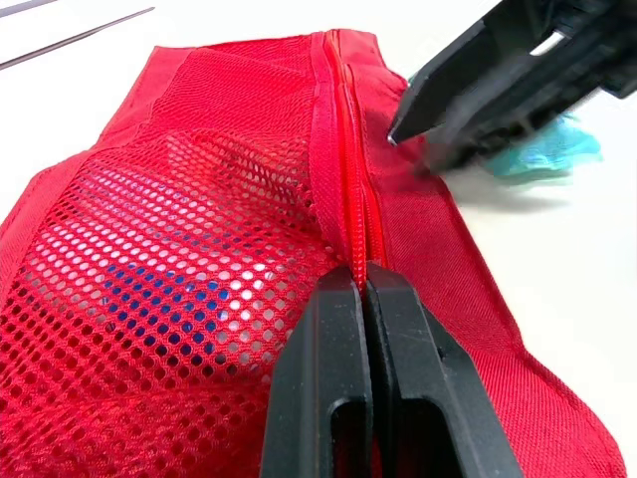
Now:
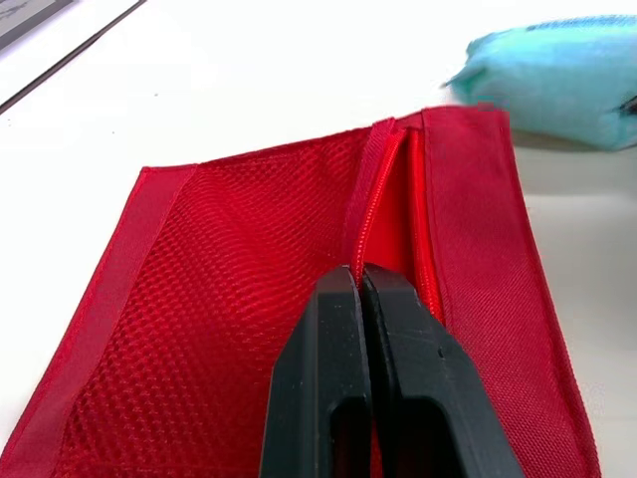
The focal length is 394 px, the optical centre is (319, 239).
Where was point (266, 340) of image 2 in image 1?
[257, 197]
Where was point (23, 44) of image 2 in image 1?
[22, 24]
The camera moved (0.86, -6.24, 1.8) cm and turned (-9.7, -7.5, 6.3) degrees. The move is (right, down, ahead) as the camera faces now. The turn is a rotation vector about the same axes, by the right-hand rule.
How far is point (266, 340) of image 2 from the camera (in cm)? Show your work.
Same point in image 1: (257, 197)
Lens distortion: small
Without the rotation = (257, 197) rotated by (9.7, 7.5, -6.3) degrees = (300, 133)
Shift in y = 133 - 340 = -207 px
Pixels from centre = 133 - 239 = -106 px
Depth = (focal length * move down - pixels from centre * move ahead) / shift = (394 * (-6.24) - (-106) * 1.8) / (-207) = (-2458.56 - (-190.8)) / (-207) = -2267.76 / (-207) = 11.0 cm
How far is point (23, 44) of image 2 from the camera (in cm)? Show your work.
Same point in image 1: (22, 24)
Lens distortion: small
Without the rotation = (22, 24) rotated by (9.7, 7.5, -6.3) degrees = (46, -13)
Shift in y = -13 - 44 = -57 px
Pixels from centre = -13 - 239 = -252 px
Depth = (focal length * move down - pixels from centre * move ahead) / shift = (394 * (-6.24) - (-252) * 1.8) / (-57) = (-2458.56 - (-453.6)) / (-57) = -2004.96 / (-57) = 35.2 cm
